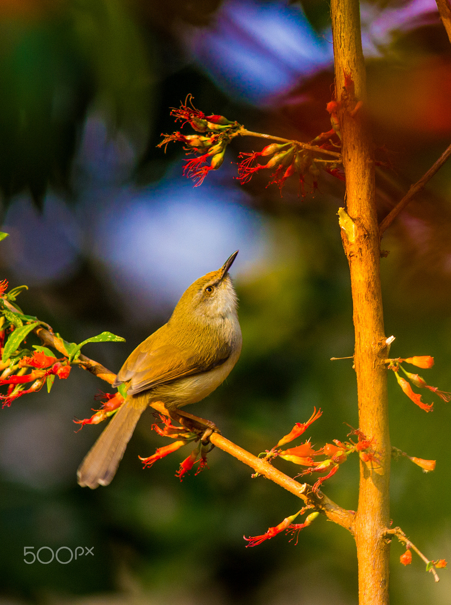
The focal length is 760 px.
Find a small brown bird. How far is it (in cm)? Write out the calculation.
Pixel: (173, 368)
Edges: (84, 486), (237, 250)
Span in the image = sqrt((237 - 84)^2 + (486 - 250)^2) = 281 px
Real span: about 7.3 cm
Distance from the camera = focal length * real span / span in the image = 760 * 7.3 / 281 = 19.7 cm
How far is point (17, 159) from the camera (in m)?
0.260
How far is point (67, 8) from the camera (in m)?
0.250
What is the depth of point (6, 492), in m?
0.244
